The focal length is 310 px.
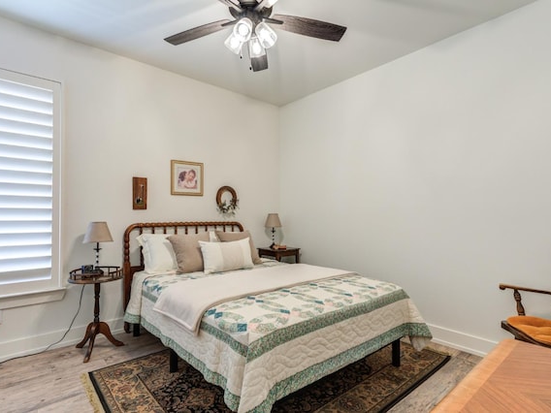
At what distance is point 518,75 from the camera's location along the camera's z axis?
259 cm

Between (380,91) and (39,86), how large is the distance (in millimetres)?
3433

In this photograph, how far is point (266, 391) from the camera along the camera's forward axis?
1.59 metres

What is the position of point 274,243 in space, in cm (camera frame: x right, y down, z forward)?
(-2, 56, 458)

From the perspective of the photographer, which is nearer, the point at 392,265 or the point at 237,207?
the point at 392,265

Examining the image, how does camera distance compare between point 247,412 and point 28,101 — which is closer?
point 247,412

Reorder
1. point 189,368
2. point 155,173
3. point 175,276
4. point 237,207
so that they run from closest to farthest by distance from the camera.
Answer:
1. point 189,368
2. point 175,276
3. point 155,173
4. point 237,207

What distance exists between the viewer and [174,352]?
2367 millimetres

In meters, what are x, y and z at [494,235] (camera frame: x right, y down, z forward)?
(1.90, 0.25, 2.71)

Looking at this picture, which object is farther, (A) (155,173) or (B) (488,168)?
(A) (155,173)

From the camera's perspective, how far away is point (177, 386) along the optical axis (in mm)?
2208

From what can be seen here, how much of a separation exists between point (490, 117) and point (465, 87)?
38cm

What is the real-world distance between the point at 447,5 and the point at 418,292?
261 centimetres

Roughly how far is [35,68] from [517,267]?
179 inches

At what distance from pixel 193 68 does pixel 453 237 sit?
3291mm

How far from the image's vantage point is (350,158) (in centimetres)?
382

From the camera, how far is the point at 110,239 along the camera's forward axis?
9.24ft

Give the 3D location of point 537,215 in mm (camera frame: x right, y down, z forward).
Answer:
(2095, 73, 2492)

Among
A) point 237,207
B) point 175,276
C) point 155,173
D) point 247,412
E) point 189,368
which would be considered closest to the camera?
point 247,412

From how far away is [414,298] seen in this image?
3.24 metres

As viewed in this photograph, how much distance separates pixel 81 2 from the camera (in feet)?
7.90

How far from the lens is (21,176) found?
2.64 m

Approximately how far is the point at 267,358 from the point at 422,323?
5.06ft
